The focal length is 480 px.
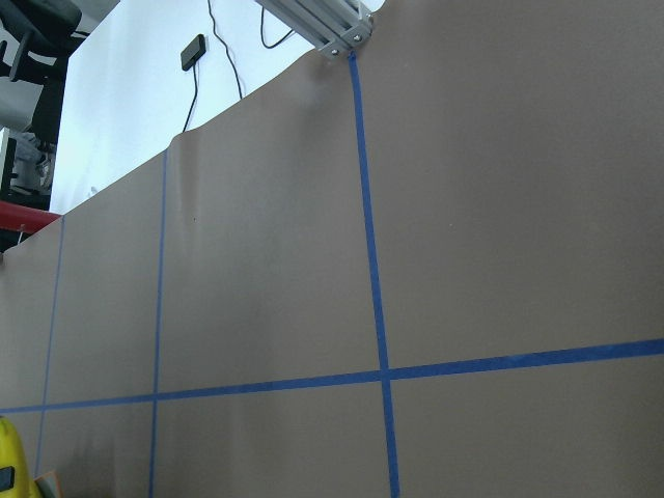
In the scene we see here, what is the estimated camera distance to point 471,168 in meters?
0.437

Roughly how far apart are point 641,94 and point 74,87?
5.096 ft

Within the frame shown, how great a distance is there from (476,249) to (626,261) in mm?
114

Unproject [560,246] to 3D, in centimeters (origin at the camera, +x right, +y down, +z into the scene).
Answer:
(17.9, -0.1, 37.5)

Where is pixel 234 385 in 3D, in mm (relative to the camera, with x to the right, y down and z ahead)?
(-120, 170, 589)

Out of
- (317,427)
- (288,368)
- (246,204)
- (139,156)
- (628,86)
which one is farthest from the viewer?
(139,156)

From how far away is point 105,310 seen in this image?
33.15 inches

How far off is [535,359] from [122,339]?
652mm

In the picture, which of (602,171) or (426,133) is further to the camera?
(426,133)

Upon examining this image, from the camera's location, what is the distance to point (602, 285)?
13.85 inches

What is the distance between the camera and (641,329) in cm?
33.1

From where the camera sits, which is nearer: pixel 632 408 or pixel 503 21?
pixel 632 408

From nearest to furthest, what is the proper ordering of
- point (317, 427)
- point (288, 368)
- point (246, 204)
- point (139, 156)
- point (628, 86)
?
point (628, 86) → point (317, 427) → point (288, 368) → point (246, 204) → point (139, 156)

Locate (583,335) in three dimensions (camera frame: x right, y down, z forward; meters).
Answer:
(0.186, 0.065, 0.354)

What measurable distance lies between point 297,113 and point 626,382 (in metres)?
0.453

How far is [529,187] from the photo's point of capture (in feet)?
1.312

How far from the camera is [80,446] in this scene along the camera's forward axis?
0.808 meters

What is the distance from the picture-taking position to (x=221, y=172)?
689 mm

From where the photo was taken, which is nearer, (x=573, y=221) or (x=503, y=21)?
(x=573, y=221)

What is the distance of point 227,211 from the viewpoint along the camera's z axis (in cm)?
66.4

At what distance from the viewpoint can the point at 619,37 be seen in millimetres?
374

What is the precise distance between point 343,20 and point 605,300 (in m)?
0.383

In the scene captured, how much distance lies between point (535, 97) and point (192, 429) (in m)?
0.556
